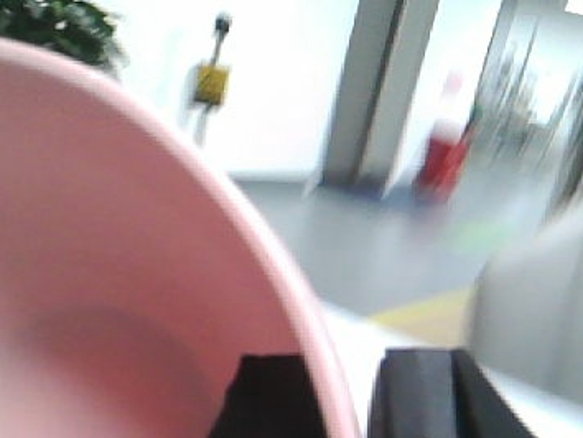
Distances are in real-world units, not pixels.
The spot at pixel (15, 177) lies at a distance from the spot at pixel (326, 417) of about 77 mm.
From the camera's viewpoint, the farther of the spot at pixel (15, 177) and the spot at pixel (326, 417) is the spot at pixel (15, 177).
The spot at pixel (111, 300) is at a depth of 156 mm.
The distance from the camera to the spot at pixel (106, 407) is 162 mm.
The 3D distance between the spot at pixel (424, 435) and the spot at pixel (111, 300) comes to 81 mm.
Seen from the camera, the spot at pixel (206, 303) lies at a depth of 140 mm.
